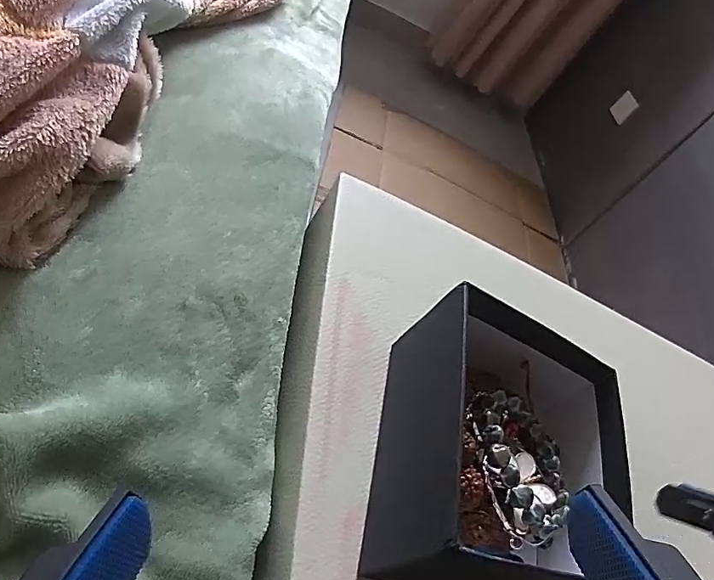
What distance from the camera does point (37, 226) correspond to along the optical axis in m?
0.196

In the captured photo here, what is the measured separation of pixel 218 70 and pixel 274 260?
16.7 cm

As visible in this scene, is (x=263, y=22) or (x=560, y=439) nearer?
(x=560, y=439)

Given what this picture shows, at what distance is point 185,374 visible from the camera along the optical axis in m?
0.204

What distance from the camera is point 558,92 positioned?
1643 millimetres

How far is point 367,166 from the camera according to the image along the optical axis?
1.153m

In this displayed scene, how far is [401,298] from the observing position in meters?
0.285

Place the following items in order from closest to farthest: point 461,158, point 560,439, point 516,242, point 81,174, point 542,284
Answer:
1. point 81,174
2. point 560,439
3. point 542,284
4. point 516,242
5. point 461,158

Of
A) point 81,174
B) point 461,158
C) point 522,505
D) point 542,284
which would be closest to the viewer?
point 522,505

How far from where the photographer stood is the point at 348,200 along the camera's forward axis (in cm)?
31.2

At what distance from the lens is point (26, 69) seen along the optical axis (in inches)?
6.84

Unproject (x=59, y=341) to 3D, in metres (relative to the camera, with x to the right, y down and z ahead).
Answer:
(-0.118, 0.018, 0.183)

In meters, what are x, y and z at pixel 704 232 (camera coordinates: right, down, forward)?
(0.729, -0.141, 0.928)

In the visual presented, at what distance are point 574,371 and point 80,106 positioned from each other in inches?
10.44

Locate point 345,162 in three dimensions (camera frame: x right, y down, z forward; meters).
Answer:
(-0.025, -0.280, 1.125)

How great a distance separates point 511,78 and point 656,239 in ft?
2.804

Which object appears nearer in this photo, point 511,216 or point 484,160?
point 511,216

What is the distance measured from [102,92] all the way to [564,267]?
1.285m

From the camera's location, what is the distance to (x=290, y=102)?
1.183 feet

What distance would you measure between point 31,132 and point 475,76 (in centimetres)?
165.4

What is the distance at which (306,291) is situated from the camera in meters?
0.271

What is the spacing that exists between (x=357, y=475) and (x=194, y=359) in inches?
3.32

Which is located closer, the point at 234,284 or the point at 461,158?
the point at 234,284
